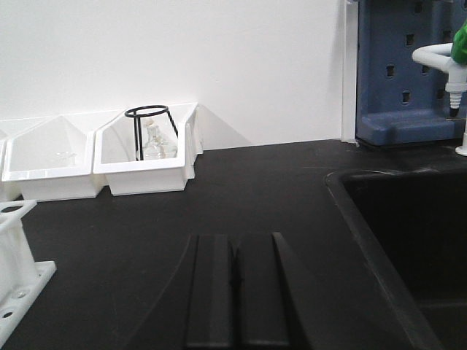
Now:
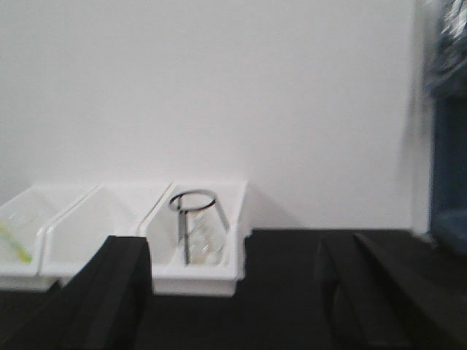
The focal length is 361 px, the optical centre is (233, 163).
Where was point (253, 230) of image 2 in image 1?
[205, 150]
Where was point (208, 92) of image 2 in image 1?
[154, 17]
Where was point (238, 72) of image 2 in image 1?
out of view
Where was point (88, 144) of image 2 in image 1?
[42, 74]
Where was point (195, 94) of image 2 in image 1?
[142, 18]
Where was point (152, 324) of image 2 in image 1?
[111, 211]
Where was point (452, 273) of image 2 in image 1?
[372, 158]
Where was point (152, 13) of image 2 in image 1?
out of view
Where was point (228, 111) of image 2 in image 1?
[174, 35]
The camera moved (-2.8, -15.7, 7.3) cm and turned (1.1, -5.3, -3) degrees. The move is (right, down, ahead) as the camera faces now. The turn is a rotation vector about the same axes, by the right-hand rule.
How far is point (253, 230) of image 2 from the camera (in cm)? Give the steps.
Match in image 1: (205, 150)
Lens distortion: small
Without the rotation = (205, 150) rotated by (-1.1, 5.3, 3) degrees = (239, 156)
Shift in y = 156 - 230 = -74 px
Pixels from centre = 156 - 163 = -7 px
Depth = (focal length × move down - pixels from centre × move ahead) / shift = (361 × (-15.7) - (-7) × 7.3) / (-74) = (-5667.7 - (-51.1)) / (-74) = -5616.6 / (-74) = 75.9 cm
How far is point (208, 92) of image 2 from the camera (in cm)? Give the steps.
Match in image 1: (154, 17)
Lens distortion: small
Without the rotation = (154, 17) rotated by (-1.1, 5.3, 3) degrees = (196, 24)
Shift in y = 24 - 92 = -68 px
Pixels from centre = 24 - 163 = -139 px
Depth = (focal length × move down - pixels from centre × move ahead) / shift = (361 × (-15.7) - (-139) × 7.3) / (-68) = (-5667.7 - (-1014.7)) / (-68) = -4653 / (-68) = 68.4 cm
